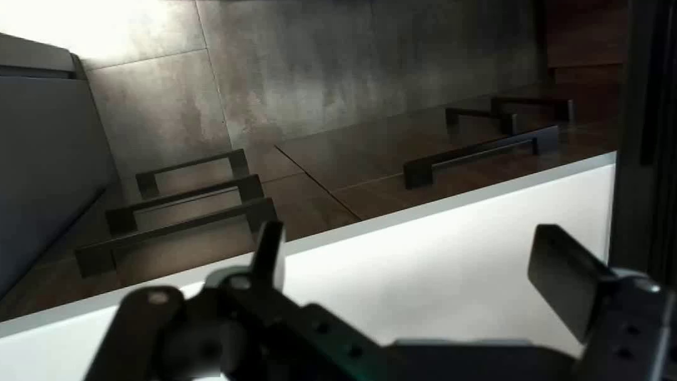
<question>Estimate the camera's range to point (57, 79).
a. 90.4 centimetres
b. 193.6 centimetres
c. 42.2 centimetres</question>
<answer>a</answer>
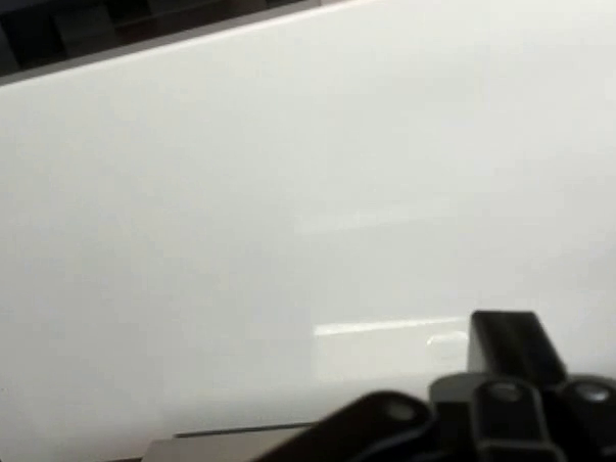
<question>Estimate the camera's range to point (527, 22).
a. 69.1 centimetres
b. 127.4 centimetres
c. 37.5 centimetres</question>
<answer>c</answer>
